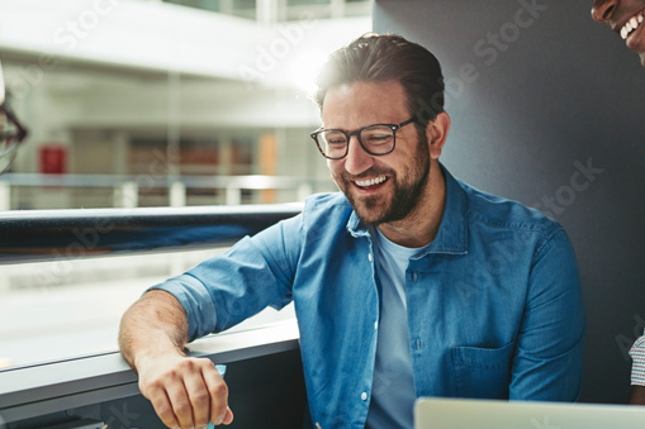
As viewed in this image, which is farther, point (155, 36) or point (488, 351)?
point (155, 36)

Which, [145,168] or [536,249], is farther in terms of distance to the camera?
[145,168]

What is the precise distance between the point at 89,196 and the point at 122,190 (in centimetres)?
247

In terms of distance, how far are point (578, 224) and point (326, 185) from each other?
15028 mm

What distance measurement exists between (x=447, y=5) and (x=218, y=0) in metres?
14.8

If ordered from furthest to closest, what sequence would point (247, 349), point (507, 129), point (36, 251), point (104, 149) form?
point (104, 149) → point (507, 129) → point (247, 349) → point (36, 251)

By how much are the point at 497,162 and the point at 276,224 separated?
62cm

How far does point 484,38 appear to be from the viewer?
226 centimetres

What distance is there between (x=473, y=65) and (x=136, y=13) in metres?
12.8

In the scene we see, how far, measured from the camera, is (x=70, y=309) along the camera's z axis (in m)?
12.0

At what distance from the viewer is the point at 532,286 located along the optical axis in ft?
5.91

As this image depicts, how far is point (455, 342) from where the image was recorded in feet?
5.91

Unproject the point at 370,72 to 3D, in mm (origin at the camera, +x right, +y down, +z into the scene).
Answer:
(99, -287, 1904)

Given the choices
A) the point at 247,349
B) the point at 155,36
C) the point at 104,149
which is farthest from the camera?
the point at 104,149

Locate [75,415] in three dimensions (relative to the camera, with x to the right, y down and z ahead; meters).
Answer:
(-0.38, 0.31, 1.46)

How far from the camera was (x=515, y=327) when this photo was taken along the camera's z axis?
180cm

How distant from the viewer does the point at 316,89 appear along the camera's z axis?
1994 millimetres

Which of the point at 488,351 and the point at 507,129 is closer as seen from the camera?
the point at 488,351

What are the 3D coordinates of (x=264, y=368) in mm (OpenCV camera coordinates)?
(-120, 320, 1917)

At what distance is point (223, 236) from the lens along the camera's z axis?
79.6 inches

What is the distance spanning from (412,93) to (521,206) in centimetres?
33

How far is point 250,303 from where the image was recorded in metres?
1.92

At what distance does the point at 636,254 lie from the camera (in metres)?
2.11
